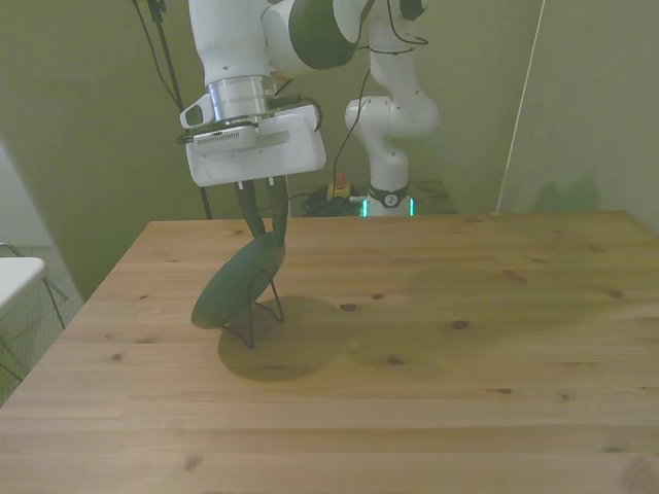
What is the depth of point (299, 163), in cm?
51.3
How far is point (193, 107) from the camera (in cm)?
52.8
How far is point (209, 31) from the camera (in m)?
0.476
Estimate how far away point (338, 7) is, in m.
0.485
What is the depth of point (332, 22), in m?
0.483
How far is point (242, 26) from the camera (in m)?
0.480
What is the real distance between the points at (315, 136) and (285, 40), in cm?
12.9
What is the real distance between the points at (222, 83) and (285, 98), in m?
0.077
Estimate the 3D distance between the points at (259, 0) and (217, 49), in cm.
11.1
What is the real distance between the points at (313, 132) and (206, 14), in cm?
18.1
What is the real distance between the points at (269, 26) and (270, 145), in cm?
15.5
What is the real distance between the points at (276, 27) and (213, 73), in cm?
10.3
